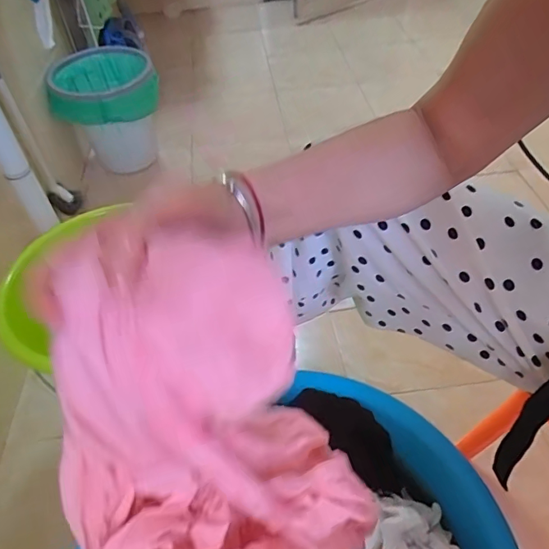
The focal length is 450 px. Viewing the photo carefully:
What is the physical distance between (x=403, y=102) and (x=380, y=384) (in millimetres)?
1335

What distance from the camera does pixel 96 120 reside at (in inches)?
43.03

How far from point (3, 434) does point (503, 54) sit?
88.2cm

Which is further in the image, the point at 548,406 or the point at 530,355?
the point at 530,355

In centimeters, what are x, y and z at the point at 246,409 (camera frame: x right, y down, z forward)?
(-1.3, 6.5, 21.5)

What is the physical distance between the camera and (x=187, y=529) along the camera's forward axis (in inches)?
12.43

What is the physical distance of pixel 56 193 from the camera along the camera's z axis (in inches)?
42.06

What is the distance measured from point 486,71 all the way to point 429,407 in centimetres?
64.1

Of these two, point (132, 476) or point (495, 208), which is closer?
point (132, 476)

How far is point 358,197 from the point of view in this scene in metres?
0.343

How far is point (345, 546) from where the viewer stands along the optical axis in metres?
0.356

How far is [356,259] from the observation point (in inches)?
21.44

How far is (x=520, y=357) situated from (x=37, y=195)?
2.838ft

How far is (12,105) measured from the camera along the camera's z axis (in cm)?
91.0

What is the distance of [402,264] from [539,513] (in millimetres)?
486

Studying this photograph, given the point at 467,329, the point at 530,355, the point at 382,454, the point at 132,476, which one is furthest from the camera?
the point at 382,454

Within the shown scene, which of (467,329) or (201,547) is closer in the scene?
(201,547)

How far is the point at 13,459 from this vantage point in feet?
2.495

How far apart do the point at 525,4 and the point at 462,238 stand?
0.246 meters

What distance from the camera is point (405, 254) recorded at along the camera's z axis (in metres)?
0.499

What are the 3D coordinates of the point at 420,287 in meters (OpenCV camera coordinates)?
(0.168, 0.014, 0.513)

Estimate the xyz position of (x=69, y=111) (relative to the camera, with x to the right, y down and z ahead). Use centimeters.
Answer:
(-47.7, -37.9, 104.2)

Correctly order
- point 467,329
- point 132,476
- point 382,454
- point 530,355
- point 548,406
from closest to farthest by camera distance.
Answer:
point 132,476 → point 548,406 → point 530,355 → point 467,329 → point 382,454
